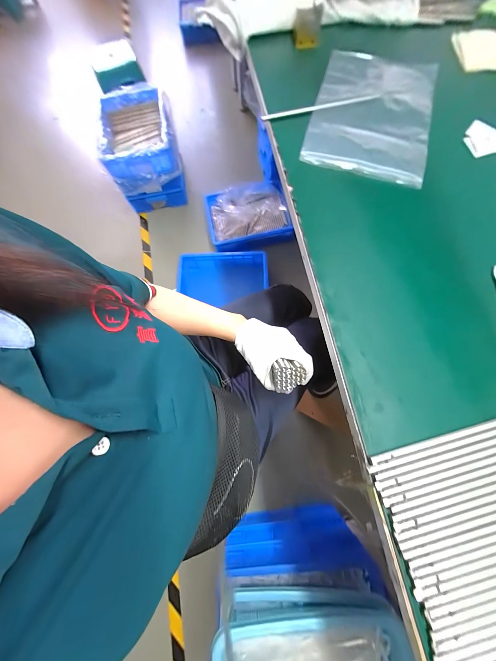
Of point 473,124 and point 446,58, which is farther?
point 446,58

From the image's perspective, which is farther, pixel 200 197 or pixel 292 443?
pixel 200 197

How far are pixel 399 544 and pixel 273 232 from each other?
1.098 metres

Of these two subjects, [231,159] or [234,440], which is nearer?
[234,440]

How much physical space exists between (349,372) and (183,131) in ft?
5.971

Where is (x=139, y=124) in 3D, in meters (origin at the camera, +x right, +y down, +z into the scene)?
(-0.494, -0.940, 1.057)

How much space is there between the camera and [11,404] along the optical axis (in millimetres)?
134

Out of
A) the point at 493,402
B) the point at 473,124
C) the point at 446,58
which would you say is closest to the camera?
the point at 493,402

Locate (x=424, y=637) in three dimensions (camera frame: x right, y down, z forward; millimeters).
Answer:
(168, 292, 221)

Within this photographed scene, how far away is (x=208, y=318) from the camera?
36.8 centimetres

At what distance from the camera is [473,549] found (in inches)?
9.23

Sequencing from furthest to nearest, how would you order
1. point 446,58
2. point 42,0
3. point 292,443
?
point 42,0, point 292,443, point 446,58

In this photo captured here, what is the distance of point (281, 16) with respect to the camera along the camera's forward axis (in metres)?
0.482

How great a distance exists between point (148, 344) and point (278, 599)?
26.25 inches

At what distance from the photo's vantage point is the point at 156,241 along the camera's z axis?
1.403m

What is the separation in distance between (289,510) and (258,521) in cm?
12.2

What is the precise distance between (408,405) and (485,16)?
776mm

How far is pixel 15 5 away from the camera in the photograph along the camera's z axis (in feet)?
4.457

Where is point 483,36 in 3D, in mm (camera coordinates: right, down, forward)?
(450, -563, 444)

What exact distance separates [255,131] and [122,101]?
0.718 meters

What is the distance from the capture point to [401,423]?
0.272m

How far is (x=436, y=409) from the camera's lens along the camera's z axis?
27.7 cm

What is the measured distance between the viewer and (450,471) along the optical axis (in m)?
0.254
